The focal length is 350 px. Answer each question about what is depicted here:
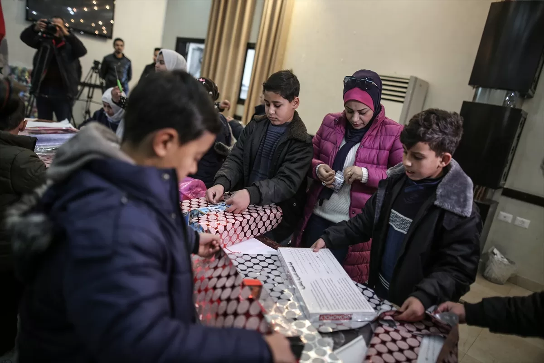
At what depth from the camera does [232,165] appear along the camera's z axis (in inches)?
66.2

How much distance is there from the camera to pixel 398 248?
1.26 meters

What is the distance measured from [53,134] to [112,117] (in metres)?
0.55

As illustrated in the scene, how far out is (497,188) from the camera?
10.3ft

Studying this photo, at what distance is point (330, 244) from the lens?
4.25 feet

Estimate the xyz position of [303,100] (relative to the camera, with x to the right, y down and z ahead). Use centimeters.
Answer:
(42, -106, 459)

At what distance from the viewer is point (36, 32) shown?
153 inches

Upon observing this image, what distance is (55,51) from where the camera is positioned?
12.2ft

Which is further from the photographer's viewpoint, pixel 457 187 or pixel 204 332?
pixel 457 187

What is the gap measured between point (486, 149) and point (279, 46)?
2.86 m

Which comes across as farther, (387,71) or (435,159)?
(387,71)

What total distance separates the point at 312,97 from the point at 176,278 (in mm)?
4148

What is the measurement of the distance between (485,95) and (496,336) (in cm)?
196

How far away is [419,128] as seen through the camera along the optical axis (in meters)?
1.16

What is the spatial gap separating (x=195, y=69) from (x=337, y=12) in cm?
294

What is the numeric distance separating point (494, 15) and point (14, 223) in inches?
139

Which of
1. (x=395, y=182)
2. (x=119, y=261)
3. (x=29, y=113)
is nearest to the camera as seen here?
(x=119, y=261)

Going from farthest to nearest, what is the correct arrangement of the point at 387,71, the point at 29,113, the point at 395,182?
1. the point at 29,113
2. the point at 387,71
3. the point at 395,182

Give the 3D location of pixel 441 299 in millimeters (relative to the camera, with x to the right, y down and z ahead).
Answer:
(488, 339, 998)

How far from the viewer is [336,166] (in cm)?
171

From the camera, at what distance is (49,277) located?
2.04 feet

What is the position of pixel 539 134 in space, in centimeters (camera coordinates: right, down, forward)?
(238, -42, 310)

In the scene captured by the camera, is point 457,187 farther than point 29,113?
No
